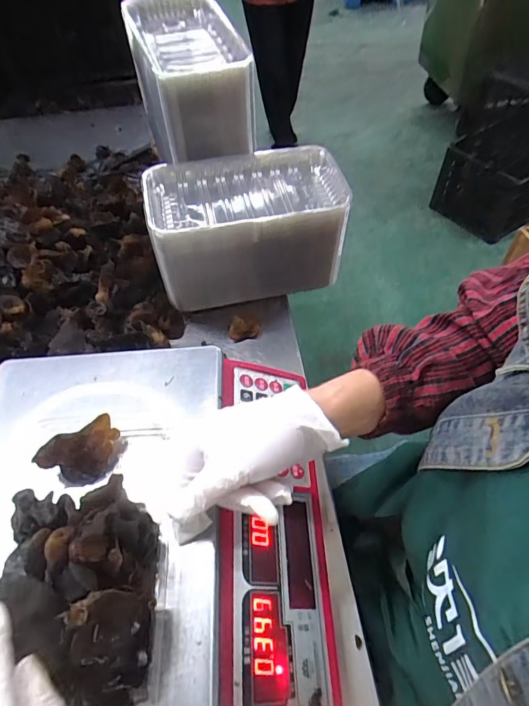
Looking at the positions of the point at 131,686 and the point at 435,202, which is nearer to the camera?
the point at 131,686

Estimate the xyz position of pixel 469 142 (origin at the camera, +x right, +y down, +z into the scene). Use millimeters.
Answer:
(953, -979, 1981)

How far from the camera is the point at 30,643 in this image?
249 mm

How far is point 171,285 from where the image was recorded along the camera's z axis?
531mm

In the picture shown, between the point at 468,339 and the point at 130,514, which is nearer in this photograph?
the point at 130,514

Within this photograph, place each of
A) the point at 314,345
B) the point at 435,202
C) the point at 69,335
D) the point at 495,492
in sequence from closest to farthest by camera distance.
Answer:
the point at 495,492 < the point at 69,335 < the point at 314,345 < the point at 435,202

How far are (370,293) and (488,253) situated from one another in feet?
2.09

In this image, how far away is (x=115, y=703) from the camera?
250 mm

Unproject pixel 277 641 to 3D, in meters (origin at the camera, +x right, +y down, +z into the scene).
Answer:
(0.010, 0.216, 0.319)

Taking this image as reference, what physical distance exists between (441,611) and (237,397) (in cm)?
24.2

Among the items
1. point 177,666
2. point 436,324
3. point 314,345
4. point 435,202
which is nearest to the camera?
point 177,666

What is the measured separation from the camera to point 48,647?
0.25 meters

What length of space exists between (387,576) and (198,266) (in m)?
0.39

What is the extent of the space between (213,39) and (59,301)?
48.5cm

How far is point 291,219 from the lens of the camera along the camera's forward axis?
49.6cm

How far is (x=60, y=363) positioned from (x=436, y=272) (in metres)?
1.75

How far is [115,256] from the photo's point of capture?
1.986 feet

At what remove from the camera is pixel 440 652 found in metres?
0.28

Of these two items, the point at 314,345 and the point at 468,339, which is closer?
the point at 468,339

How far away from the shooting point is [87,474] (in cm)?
35.0

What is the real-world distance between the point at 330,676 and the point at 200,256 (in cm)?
41.8

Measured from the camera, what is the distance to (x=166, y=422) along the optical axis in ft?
1.28

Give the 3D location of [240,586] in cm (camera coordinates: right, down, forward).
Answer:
(-1.8, 17.9, 32.7)
